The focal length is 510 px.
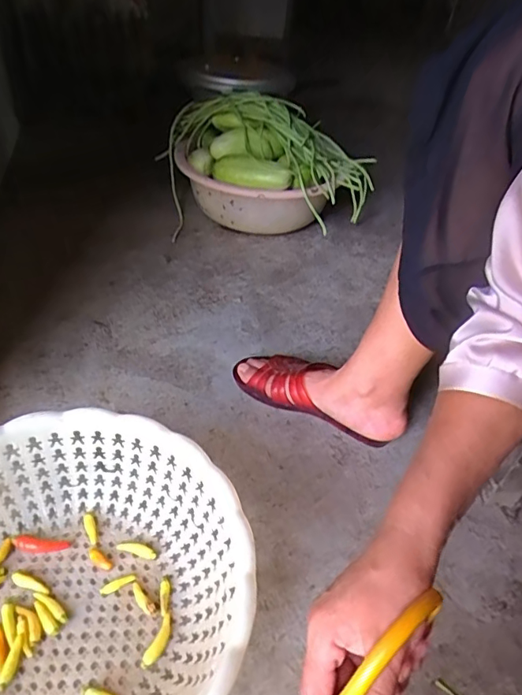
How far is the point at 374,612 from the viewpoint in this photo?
1.002 ft

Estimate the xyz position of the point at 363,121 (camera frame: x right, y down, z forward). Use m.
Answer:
(0.356, -0.787, 1.763)

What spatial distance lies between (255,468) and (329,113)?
4.455ft

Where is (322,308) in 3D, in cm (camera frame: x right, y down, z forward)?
(11.3, -7.2, 93.9)

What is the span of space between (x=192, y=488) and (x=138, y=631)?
14.2cm

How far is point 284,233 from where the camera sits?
1.157 meters

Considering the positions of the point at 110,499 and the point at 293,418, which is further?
the point at 293,418

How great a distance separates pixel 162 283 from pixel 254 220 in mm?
280

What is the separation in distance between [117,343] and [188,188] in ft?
1.935

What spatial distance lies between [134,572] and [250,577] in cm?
16.4

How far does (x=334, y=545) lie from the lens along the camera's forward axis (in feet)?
1.903

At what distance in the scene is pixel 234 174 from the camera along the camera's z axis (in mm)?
1027

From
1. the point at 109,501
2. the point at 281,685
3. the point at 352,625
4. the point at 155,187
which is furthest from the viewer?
the point at 155,187

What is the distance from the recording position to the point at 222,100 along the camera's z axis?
118.2 centimetres

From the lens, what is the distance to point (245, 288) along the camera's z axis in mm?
960

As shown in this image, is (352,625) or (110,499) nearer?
(352,625)

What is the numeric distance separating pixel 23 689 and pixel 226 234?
893mm

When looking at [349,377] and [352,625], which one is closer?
[352,625]

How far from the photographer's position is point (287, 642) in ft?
1.638

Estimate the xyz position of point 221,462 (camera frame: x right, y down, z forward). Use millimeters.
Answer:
(-51, 148, 650)

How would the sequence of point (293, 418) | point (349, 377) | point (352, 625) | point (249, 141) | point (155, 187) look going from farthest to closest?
point (155, 187)
point (249, 141)
point (293, 418)
point (349, 377)
point (352, 625)

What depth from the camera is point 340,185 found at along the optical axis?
1088 mm

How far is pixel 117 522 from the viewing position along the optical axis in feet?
1.884
